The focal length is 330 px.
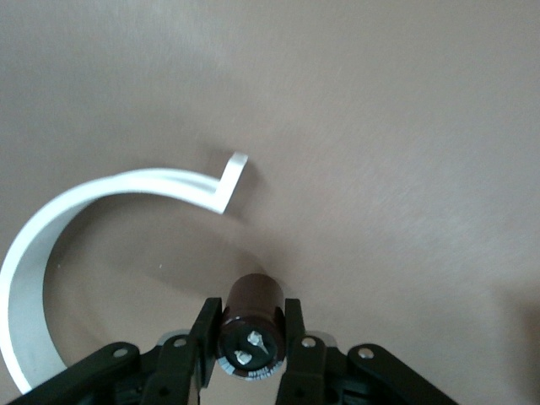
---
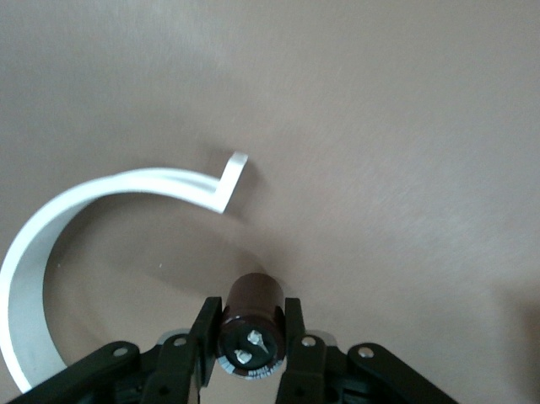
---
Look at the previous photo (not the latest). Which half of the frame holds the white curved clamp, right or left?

Left

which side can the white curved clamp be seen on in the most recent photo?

Left

